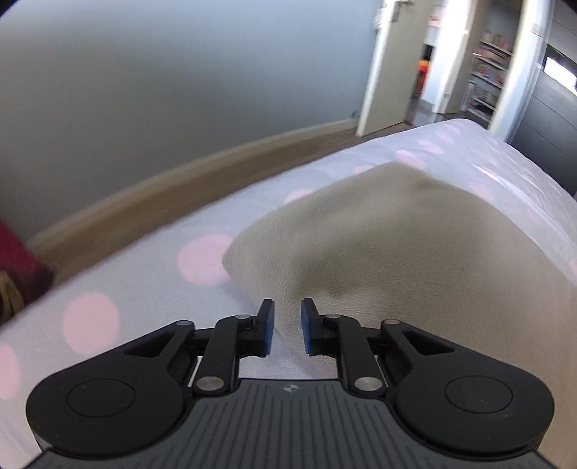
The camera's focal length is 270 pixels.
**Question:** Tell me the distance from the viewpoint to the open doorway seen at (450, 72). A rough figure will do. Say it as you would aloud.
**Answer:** Two hundred twenty-five centimetres

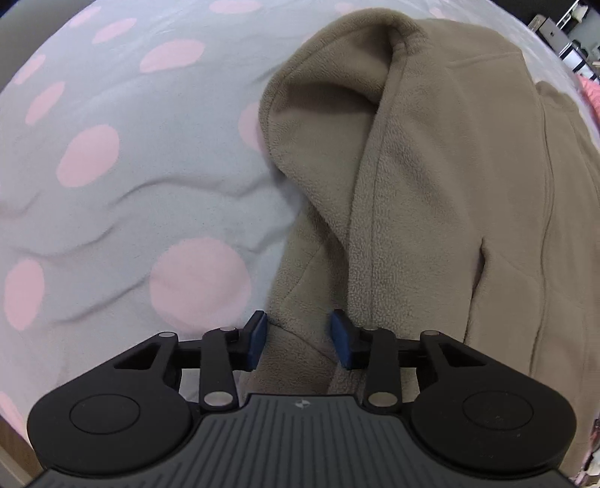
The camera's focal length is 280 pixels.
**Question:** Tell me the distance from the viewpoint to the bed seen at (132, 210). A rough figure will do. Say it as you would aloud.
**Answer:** Twenty centimetres

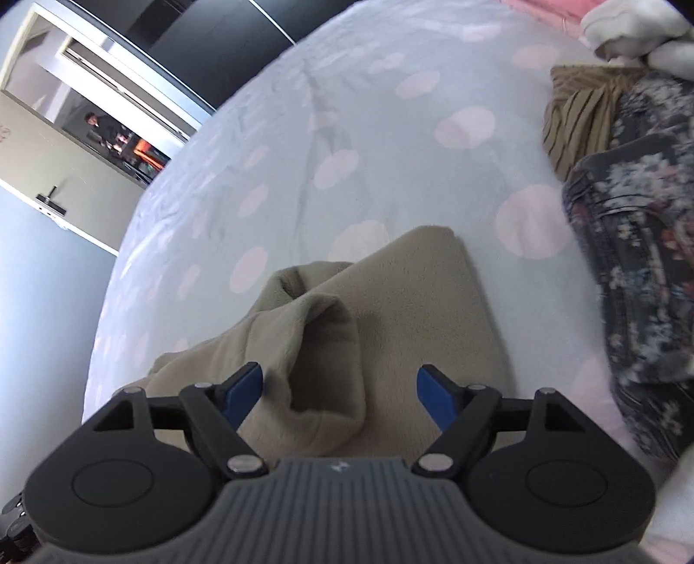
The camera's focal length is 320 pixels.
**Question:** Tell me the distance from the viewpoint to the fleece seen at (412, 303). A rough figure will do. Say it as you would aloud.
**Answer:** Twenty-two centimetres

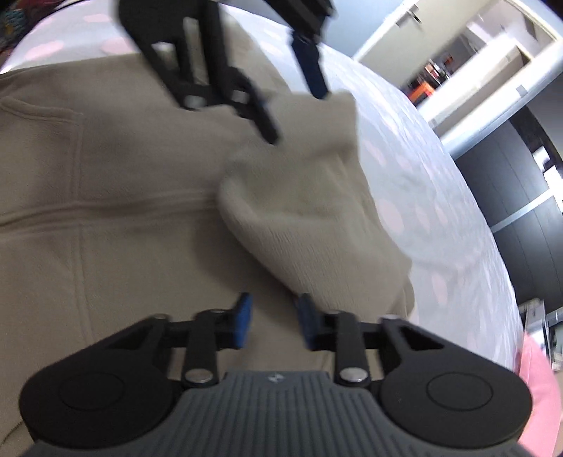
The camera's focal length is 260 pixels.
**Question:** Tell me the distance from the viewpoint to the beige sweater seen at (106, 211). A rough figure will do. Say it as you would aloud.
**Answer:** Nineteen centimetres

